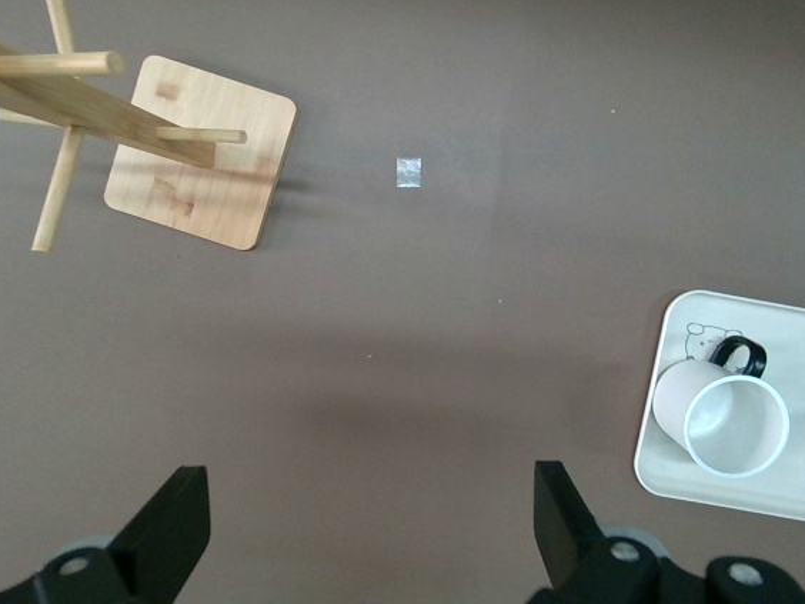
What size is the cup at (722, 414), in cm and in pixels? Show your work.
Real span ≈ 9.5 cm
Opposite edges: (675, 439), (772, 389)
Apparent span = √((772 − 675)² + (439 − 389)²) = 109 px
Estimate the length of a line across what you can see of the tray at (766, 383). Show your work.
Real span ≈ 22.0 cm
Opposite edges: (745, 510), (780, 306)
Apparent span = √((780 − 745)² + (510 − 306)²) = 207 px
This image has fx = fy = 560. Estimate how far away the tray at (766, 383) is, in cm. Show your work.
Distance from the camera = focal length × real span ÷ apparent span = 560 × 22.0 ÷ 207 = 59.5 cm
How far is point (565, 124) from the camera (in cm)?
56.1
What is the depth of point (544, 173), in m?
0.56
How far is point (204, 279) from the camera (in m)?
0.57
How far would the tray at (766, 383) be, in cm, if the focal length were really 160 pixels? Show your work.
Distance from the camera = focal length × real span ÷ apparent span = 160 × 22.0 ÷ 207 = 17.0 cm
